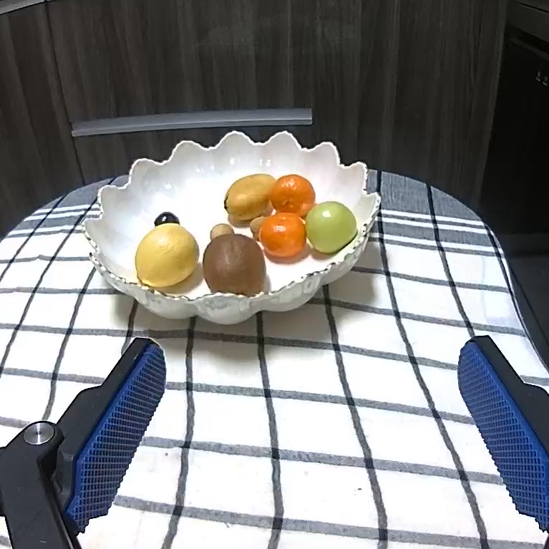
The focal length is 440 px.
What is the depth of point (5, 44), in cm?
80.9
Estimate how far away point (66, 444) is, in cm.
6.8
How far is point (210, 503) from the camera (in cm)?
23.2
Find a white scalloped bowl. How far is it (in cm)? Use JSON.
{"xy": [187, 185], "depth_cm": 50.7}
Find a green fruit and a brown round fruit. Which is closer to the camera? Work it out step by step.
Green fruit: at (330, 224), depth ≈ 39.9 cm
Brown round fruit: at (234, 260), depth ≈ 36.0 cm
Comparison: 36.0 < 39.9
Answer: brown round fruit
